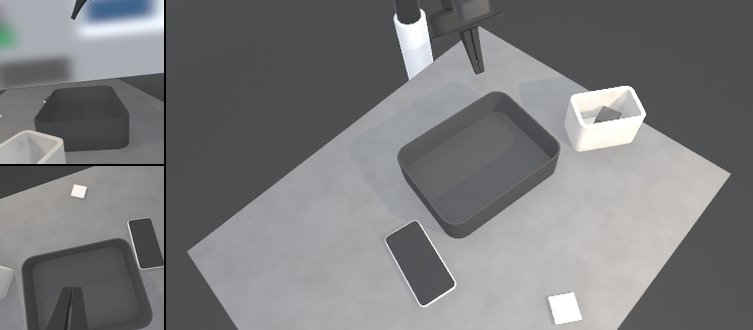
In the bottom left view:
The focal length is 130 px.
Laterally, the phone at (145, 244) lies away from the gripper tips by 206 millimeters to the right.
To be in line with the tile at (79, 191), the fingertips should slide 2 millimeters to the right.
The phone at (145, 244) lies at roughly 412 millimeters from the camera.
